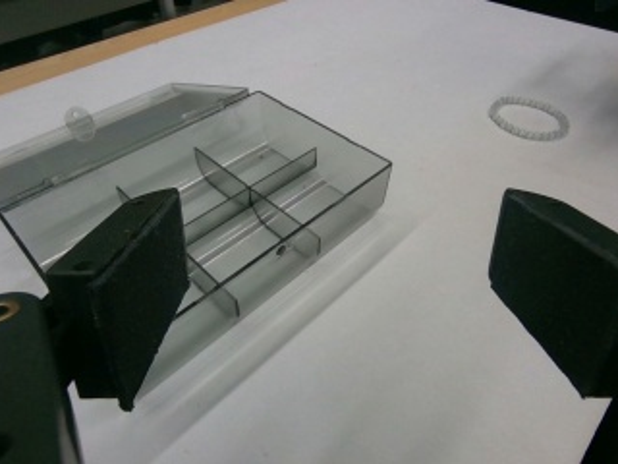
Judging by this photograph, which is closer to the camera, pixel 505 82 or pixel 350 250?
pixel 350 250

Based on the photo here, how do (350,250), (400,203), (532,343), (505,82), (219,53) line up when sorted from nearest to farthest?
(532,343) < (350,250) < (400,203) < (505,82) < (219,53)

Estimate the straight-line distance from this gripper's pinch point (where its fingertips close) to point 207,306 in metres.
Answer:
0.102

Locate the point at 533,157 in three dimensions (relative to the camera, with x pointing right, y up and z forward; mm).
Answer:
(178, 59, 330)

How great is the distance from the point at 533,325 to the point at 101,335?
0.087 m

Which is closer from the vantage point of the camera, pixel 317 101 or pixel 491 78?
pixel 317 101

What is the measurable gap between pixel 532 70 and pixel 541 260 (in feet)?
1.391

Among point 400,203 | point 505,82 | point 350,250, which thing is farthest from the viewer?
point 505,82

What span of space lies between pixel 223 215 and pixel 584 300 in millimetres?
214

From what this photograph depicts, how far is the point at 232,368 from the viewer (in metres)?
0.209

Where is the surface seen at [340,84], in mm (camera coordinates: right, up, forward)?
(31, 144, 409)

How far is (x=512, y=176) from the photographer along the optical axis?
31.3 centimetres

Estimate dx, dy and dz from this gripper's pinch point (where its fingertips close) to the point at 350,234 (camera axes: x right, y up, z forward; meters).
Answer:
(0.017, 0.000, 0.158)

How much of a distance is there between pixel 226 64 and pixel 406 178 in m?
0.242

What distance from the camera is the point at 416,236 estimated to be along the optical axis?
0.270 meters

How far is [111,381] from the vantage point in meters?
0.074

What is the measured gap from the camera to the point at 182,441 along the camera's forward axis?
7.27 inches

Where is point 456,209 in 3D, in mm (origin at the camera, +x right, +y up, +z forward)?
(102, 15, 289)

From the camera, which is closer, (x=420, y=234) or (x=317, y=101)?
(x=420, y=234)

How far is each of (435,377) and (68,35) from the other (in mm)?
2154

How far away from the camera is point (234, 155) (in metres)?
0.321

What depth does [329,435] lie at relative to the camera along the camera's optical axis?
0.187 meters

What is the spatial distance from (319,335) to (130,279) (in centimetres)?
15.6

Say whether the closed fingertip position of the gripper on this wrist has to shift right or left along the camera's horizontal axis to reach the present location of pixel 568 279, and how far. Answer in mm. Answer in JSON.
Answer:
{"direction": "right", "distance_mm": 40}

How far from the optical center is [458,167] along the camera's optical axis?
1.054 feet

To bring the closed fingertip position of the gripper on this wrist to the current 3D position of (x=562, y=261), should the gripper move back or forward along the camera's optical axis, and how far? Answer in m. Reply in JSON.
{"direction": "back", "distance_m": 0.030}

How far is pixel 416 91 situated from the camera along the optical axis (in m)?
0.400
